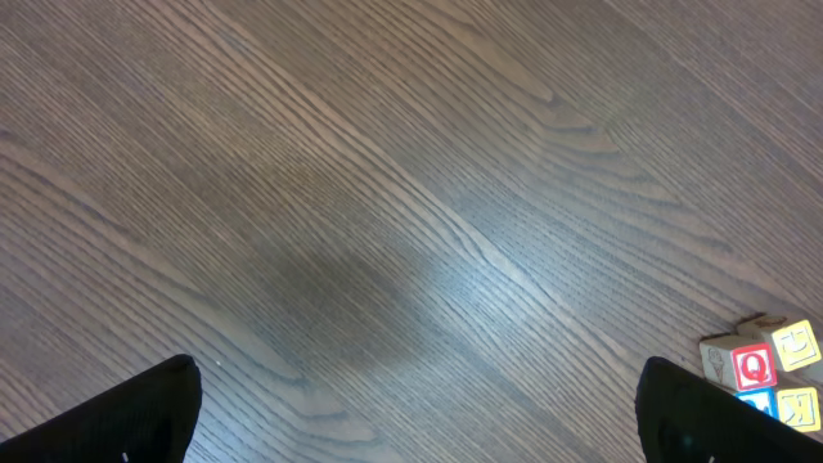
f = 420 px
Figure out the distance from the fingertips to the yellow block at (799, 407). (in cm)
about 35.1 centimeters
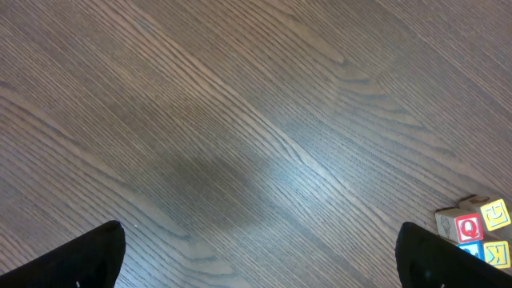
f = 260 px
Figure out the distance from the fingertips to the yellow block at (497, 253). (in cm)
about 35.1 centimeters
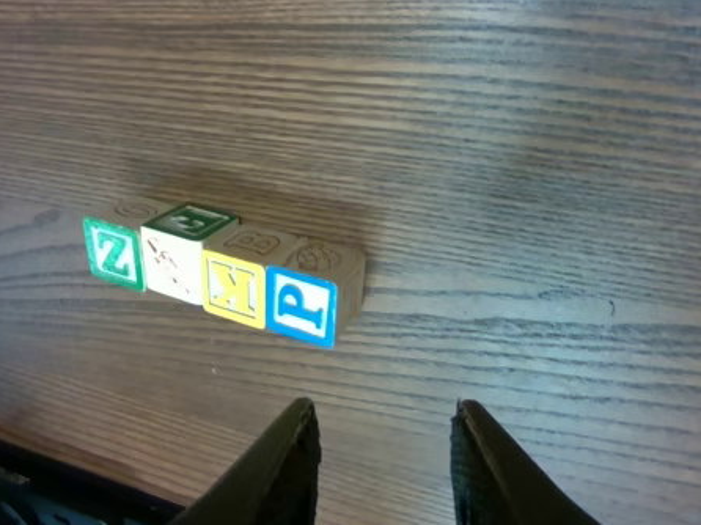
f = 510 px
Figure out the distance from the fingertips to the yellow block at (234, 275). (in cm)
about 12.3 centimeters
